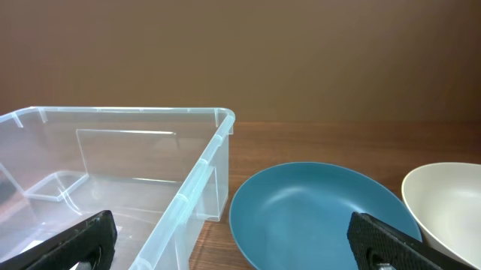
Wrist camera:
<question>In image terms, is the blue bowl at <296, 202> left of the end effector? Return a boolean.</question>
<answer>false</answer>
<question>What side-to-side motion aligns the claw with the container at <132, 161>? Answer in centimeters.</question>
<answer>18.4 left</answer>
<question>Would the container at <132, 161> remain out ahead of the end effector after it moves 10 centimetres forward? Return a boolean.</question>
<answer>true</answer>
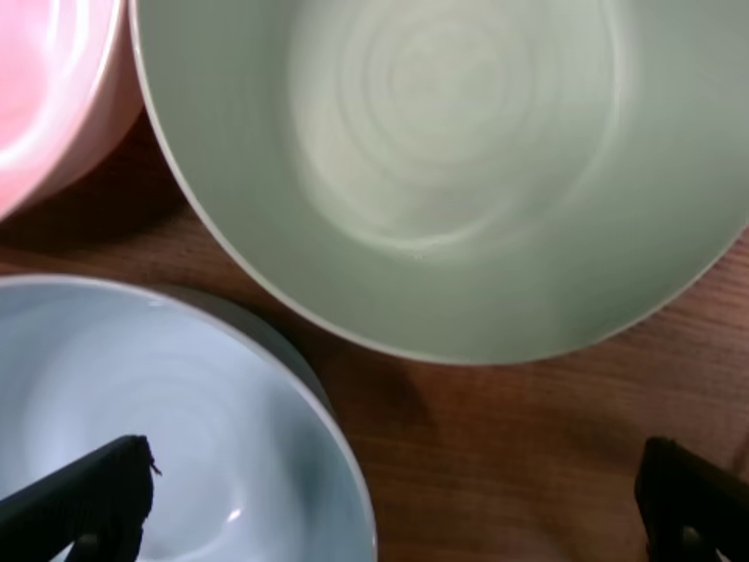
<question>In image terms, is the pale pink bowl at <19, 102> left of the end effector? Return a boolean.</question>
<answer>true</answer>
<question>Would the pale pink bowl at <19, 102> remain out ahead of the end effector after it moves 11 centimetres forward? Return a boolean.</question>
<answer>false</answer>
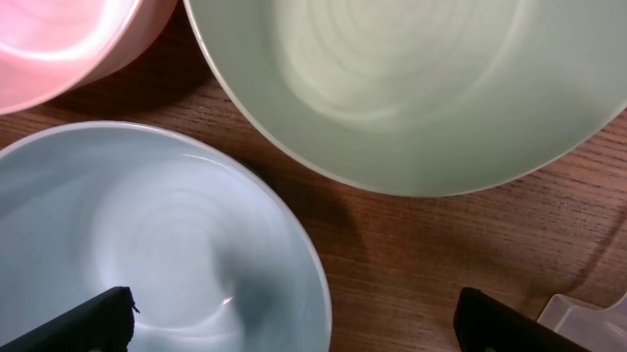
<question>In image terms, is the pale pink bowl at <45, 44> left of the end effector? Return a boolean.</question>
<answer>true</answer>
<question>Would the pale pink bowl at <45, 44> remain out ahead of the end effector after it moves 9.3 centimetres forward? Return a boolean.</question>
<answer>false</answer>
